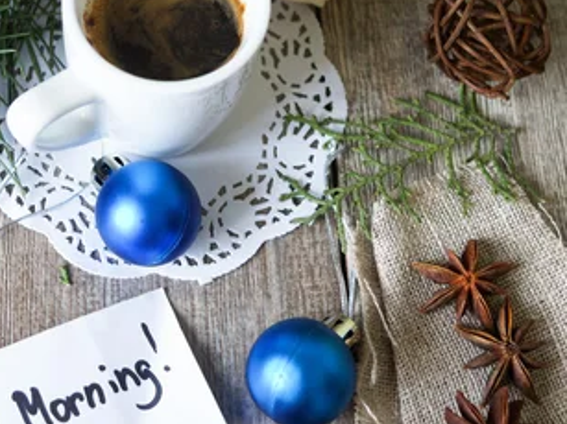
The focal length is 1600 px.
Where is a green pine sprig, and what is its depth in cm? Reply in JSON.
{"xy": [407, 153], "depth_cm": 59.9}
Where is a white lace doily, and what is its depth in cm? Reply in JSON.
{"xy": [209, 166], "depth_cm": 58.7}
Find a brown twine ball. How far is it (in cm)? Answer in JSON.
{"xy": [488, 24], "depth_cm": 58.4}
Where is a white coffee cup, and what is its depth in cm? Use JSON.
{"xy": [128, 93], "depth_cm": 52.6}
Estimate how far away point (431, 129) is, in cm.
59.6
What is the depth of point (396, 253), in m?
0.574
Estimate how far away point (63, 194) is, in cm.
57.8
